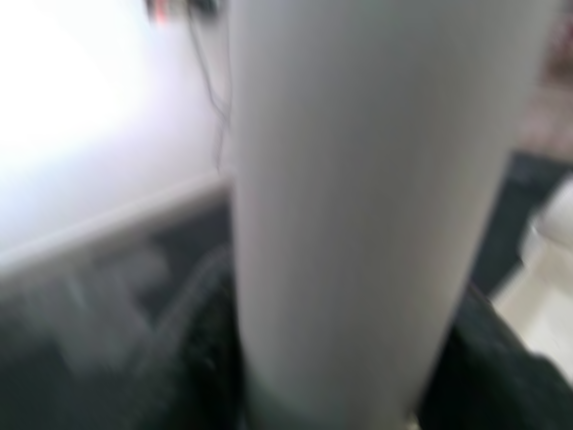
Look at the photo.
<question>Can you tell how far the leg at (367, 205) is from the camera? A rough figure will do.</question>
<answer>51 mm</answer>
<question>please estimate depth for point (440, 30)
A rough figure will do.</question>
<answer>40 mm</answer>
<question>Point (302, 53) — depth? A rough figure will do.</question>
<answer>45 mm</answer>
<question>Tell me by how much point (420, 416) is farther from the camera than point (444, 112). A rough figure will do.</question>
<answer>21 mm</answer>
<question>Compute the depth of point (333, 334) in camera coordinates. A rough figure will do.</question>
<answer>54 mm</answer>
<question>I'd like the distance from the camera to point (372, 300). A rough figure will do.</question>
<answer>54 mm</answer>
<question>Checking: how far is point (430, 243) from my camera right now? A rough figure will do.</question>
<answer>54 mm</answer>
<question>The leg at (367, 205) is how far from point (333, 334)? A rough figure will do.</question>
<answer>20 mm</answer>
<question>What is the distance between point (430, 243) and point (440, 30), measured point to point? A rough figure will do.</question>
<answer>29 mm</answer>
